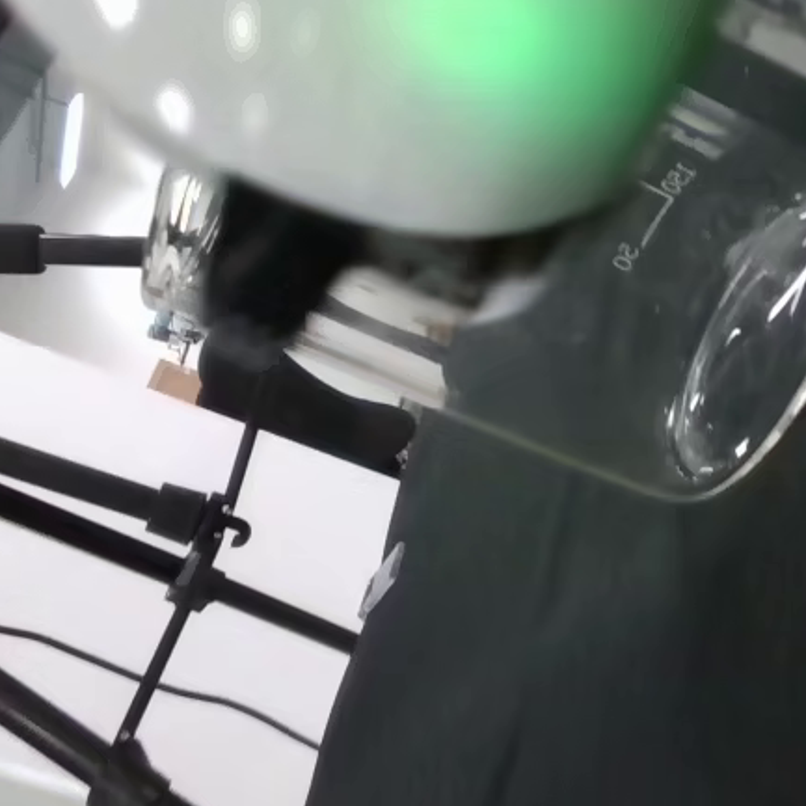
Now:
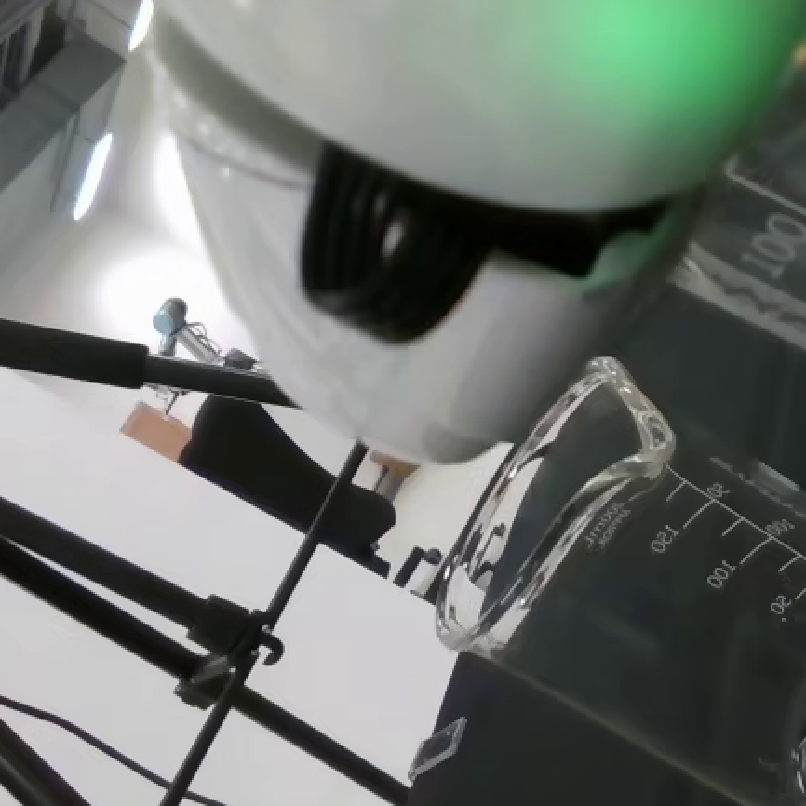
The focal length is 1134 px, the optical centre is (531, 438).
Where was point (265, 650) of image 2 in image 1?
[230, 532]
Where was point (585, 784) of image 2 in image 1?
[491, 554]
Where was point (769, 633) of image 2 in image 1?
[613, 286]
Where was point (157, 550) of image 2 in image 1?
hidden
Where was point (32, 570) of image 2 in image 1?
out of view
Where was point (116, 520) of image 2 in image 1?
[132, 464]
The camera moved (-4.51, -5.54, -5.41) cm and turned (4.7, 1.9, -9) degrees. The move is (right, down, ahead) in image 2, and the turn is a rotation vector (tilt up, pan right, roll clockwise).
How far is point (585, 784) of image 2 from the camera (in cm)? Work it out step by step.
Match in image 1: (491, 554)
Lens distortion: small
With the camera's turn undone = (491, 554) rotated by (-4.7, -1.9, 9) degrees = (427, 638)
Parallax in x = 427 - 585 = -158 px
Pixels from centre = 427 - 531 = -104 px
Depth = (focal length * move right - pixels from centre * move ahead) / parallax = (1134 * (-4.51) - (-104) * (-5.41)) / (-158) = (-5114.34 - 562.64) / (-158) = -5676.98 / (-158) = 35.9 cm
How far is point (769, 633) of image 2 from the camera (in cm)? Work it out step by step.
Match in image 1: (613, 286)
Lens distortion: small
With the camera's turn undone = (613, 286) rotated by (-4.7, -1.9, 9) degrees = (590, 391)
Parallax in y = 391 - 633 = -242 px
Pixels from centre = 391 - 438 = -47 px
Depth = (focal length * move down - pixels from centre * move ahead) / parallax = (1134 * (-5.54) - (-47) * (-5.41)) / (-242) = (-6282.36 - 254.27) / (-242) = -6536.63 / (-242) = 27.0 cm
